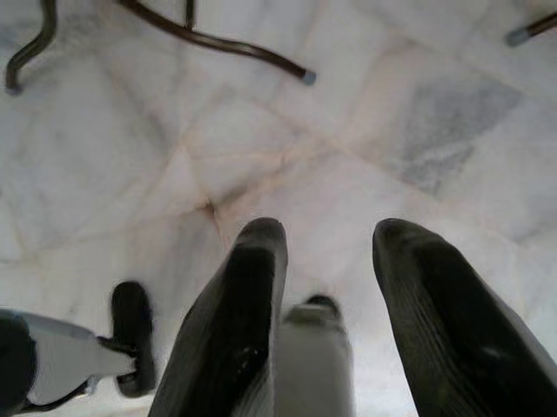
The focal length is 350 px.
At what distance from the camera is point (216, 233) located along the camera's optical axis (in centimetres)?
66.1

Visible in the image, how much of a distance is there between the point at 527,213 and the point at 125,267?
0.731m

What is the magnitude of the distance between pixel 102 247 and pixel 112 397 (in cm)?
27.7

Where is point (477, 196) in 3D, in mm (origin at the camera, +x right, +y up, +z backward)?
(346, 15, -612)

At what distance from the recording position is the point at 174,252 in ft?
2.181

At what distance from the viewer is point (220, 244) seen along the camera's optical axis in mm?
657

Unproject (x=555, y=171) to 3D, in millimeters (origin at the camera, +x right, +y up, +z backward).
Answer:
(475, 59, -602)

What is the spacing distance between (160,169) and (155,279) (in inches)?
8.38

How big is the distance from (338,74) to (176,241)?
450 millimetres

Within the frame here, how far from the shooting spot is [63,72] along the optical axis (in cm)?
81.0

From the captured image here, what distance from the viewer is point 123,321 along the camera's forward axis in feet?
2.015

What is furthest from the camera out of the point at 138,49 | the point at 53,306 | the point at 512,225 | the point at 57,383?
the point at 138,49

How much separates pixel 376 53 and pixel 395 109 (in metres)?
0.121

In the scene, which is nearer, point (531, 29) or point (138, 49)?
point (531, 29)

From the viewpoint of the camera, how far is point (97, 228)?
2.272 ft

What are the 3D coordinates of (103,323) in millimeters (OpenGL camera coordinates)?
(-333, -223, -660)

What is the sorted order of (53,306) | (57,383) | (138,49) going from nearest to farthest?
1. (57,383)
2. (53,306)
3. (138,49)

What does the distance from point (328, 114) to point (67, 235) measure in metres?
0.569

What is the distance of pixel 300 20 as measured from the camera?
710 mm

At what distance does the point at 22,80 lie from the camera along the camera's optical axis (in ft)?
2.704

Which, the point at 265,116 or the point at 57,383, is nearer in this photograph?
the point at 57,383

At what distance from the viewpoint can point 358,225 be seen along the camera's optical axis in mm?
631

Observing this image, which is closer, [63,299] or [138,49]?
[63,299]
